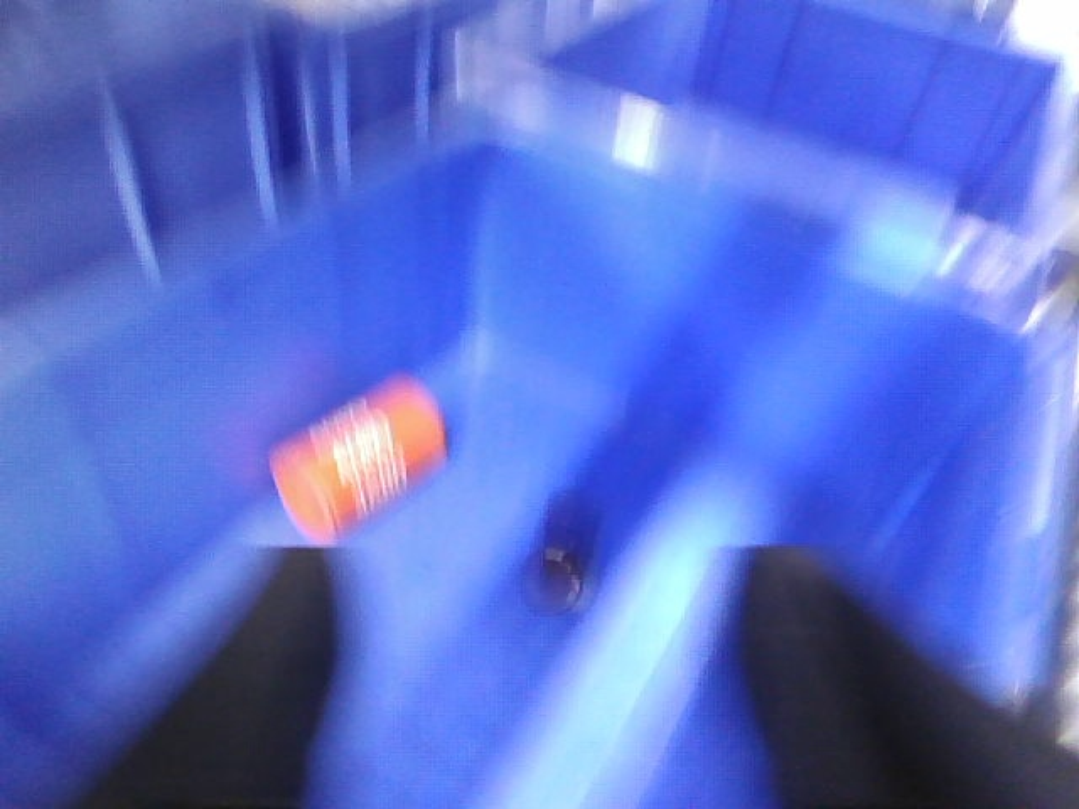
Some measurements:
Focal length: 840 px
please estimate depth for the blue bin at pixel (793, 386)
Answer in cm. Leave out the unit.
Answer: 46.5
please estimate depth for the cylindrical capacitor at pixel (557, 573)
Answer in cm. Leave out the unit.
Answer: 42.1
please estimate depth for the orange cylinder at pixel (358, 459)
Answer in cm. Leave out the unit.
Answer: 39.8
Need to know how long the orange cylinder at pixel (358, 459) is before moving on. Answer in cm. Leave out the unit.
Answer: 9.3
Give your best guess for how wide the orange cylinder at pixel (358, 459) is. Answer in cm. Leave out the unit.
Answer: 5.3
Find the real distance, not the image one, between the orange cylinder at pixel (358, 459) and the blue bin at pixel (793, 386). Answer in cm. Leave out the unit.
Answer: 23.9
